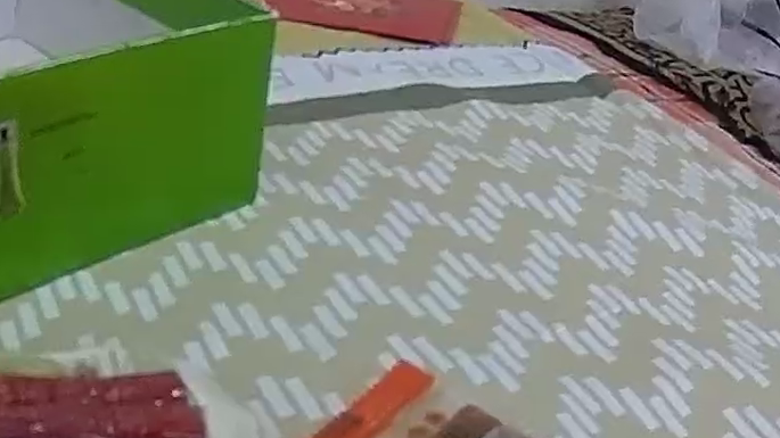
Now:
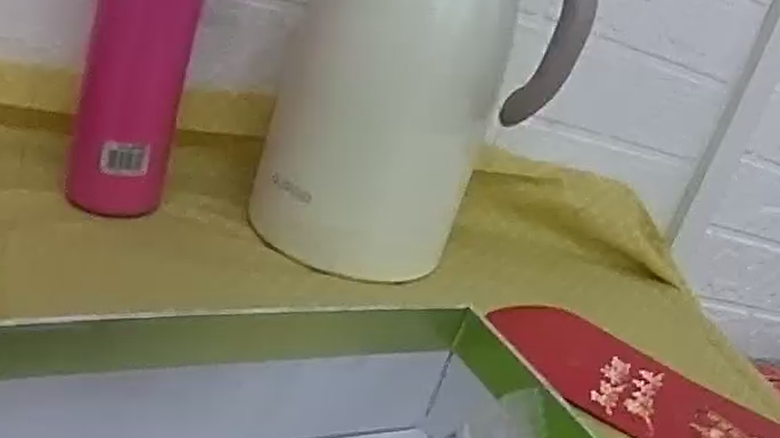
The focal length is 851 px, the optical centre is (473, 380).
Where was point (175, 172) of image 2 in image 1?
out of view
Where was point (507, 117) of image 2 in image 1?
out of view
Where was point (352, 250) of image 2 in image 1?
out of view
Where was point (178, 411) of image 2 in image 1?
out of view
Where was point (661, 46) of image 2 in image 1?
out of view
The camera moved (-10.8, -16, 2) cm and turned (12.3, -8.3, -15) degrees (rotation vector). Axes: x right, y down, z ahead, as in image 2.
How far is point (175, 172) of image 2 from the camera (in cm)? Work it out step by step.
Same point in image 1: out of view, so can't triangulate
Depth by eye ≈ 53.0 cm
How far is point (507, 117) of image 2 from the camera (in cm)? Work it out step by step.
Same point in image 1: out of view, so can't triangulate
Depth by eye ≈ 46.6 cm
